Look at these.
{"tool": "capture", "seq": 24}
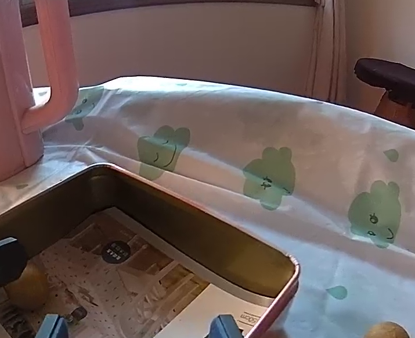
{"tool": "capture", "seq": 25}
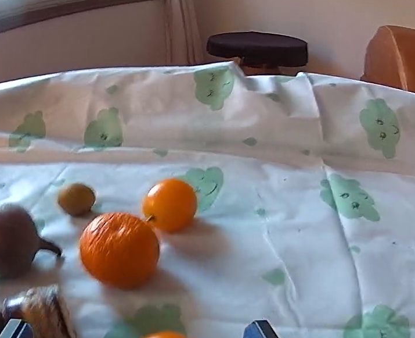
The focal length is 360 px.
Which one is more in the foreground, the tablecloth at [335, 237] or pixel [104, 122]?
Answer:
The tablecloth at [335, 237].
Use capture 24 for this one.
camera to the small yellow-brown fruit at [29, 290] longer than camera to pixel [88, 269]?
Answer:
Nope.
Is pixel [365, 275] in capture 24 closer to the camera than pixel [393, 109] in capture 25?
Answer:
Yep.
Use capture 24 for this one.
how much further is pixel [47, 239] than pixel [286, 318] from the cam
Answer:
2.9 cm.
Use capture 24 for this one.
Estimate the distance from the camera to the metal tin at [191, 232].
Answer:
20.7 cm.
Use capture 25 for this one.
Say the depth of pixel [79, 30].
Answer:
159.5 cm.
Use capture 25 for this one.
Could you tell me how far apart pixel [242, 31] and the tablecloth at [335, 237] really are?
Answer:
228.1 cm.
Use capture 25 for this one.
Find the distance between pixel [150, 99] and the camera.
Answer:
36.8 cm.
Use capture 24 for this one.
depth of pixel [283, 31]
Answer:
185.7 cm.
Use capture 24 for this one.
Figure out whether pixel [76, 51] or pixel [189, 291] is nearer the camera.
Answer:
Pixel [189, 291].
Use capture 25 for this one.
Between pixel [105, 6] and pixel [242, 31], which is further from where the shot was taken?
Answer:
Pixel [242, 31].
